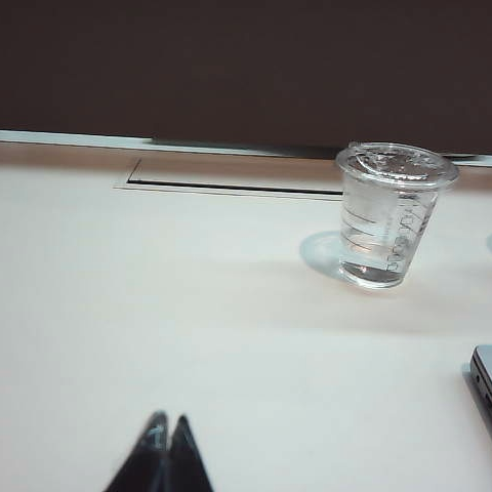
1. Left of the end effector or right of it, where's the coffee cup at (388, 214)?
Right
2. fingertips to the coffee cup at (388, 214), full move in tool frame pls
14.9 centimetres to the right / 8.4 centimetres down / 28.8 centimetres forward
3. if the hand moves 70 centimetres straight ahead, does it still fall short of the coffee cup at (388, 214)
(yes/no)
No
